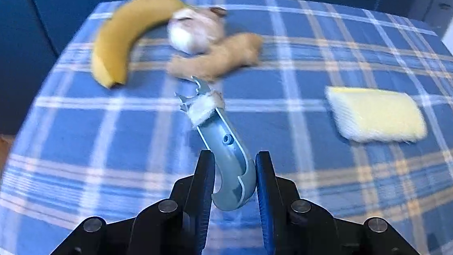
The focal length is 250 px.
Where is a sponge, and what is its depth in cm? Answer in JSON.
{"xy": [365, 115], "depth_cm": 17.8}
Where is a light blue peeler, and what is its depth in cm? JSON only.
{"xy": [205, 108], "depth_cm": 13.2}
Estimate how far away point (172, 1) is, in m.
0.27
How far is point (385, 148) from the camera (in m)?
0.18
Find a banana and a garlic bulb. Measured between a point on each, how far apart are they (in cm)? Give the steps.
Banana: at (140, 14), depth ≈ 24.5 cm
Garlic bulb: at (194, 29), depth ≈ 22.4 cm
Offset in the image plane ≈ 6.9 cm
Depth offset = 24.5 - 22.4 = 2.1 cm
Straight-line distance = √(offset in the image plane² + depth offset²) = √(6.9² + 2.1²) = 7.2 cm
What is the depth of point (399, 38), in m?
0.29
